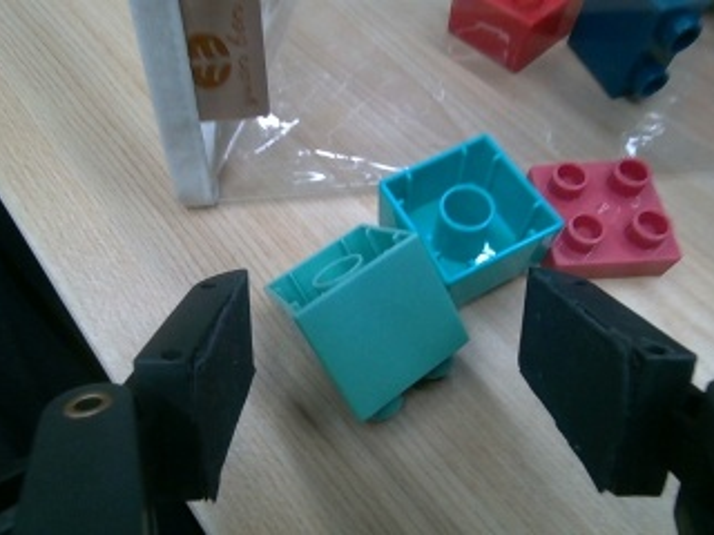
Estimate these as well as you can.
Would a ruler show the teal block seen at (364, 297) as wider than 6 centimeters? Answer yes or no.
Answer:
No.
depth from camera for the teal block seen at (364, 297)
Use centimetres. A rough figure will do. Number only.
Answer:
10
